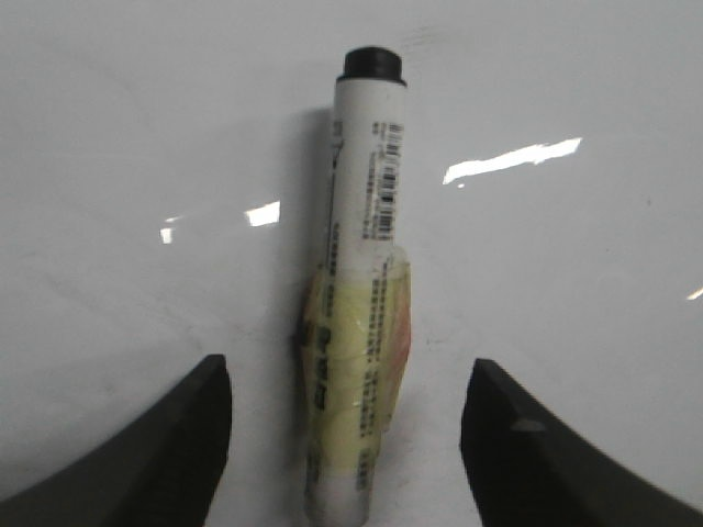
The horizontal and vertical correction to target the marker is 2 mm to the right and 19 mm up.
